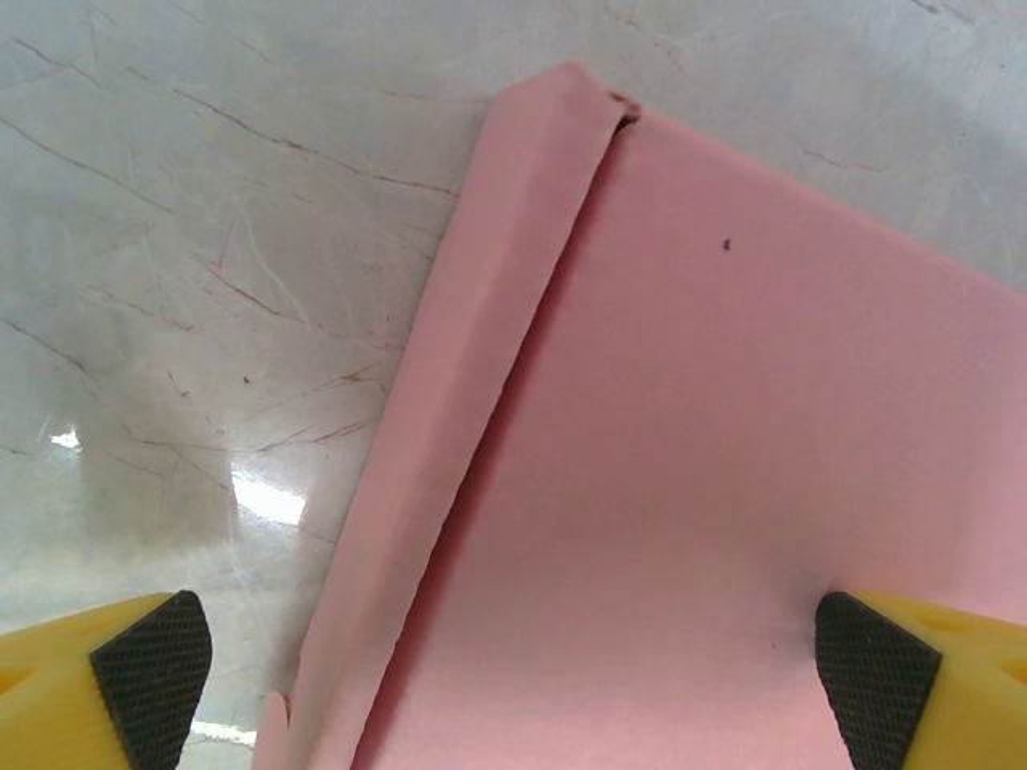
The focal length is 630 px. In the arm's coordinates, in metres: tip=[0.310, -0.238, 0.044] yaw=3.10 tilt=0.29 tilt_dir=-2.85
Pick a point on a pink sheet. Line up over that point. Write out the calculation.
Pink sheet: pixel (750, 408)
Spot straight below the gripper: (509, 625)
Offset right in the picture ≈ 0.035 m
Offset up in the picture ≈ 0.030 m
Picture right, in the arm's axes = (cos(yaw), sin(yaw)) = (cos(3.10), sin(3.10)) = (-0.999, 0.042)
Picture up, in the arm's axes = (-sin(yaw), cos(yaw)) = (-0.042, -0.999)
Move = offset right × picture right + offset up × picture up = 0.035 × (-0.999, 0.042) + 0.030 × (-0.042, -0.999) = (-0.036, -0.029) m
Goal = tip + move = (0.310, -0.238) + (-0.036, -0.029) = (0.274, -0.267) m
Length of the move = √((-0.036)² + (-0.029)²) = 0.046 m
Already lined up (within 0.02 m)? 0.046 ≥ 0.02, so no
